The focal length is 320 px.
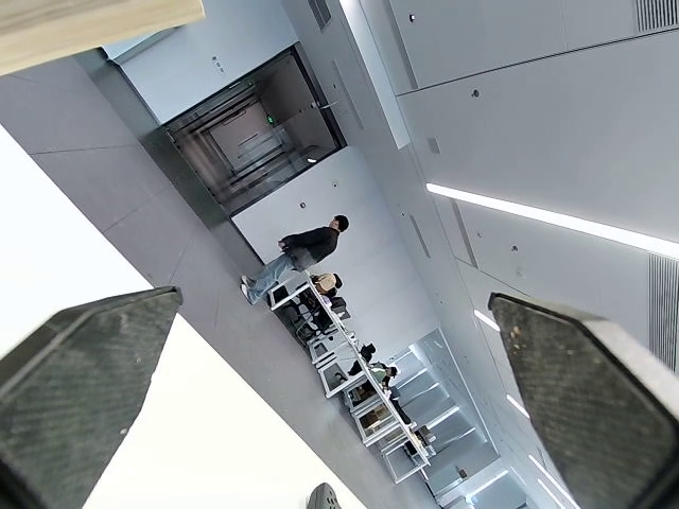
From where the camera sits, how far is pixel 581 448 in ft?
0.207

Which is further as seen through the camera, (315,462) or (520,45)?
(520,45)

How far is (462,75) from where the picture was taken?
2304 mm

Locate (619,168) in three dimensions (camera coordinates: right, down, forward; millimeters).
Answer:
(1463, -554, 1667)

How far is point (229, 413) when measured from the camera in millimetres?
450

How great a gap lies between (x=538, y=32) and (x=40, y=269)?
2286 millimetres

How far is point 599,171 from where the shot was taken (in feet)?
5.796

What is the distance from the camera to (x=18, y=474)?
0.046 metres

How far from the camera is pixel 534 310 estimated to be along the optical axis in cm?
7.6

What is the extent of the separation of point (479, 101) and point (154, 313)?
2.723m

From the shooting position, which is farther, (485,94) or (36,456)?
(485,94)

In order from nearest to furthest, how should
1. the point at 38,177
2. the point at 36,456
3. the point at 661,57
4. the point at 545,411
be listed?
the point at 36,456
the point at 545,411
the point at 38,177
the point at 661,57

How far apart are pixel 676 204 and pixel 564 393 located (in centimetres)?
216.2

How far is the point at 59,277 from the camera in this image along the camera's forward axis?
303mm

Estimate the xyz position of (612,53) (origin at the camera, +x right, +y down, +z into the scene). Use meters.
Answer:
(1.235, -0.992, 1.420)

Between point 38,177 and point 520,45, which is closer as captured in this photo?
point 38,177

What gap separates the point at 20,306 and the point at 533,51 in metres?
2.349

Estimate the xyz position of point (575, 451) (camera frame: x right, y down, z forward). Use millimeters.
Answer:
(48, 36, 65)

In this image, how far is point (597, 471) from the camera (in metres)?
0.059

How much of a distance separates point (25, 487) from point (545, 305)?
0.338 feet

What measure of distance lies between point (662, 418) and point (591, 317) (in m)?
0.023

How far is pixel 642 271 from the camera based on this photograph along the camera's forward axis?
6.121 feet

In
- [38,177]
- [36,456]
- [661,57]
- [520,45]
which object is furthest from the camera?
[520,45]
